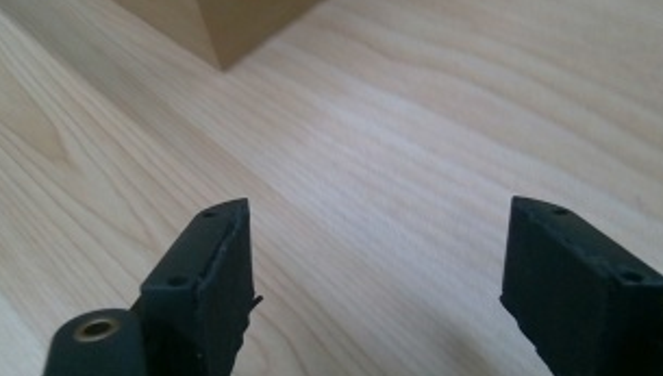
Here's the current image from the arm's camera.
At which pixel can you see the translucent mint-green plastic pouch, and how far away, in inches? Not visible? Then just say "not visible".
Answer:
not visible
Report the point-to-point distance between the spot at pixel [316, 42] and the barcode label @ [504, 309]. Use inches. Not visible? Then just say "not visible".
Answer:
not visible
camera to the box distance pls
Use inches. Not visible? Then just say "not visible".
Answer:
roughly 6.4 in
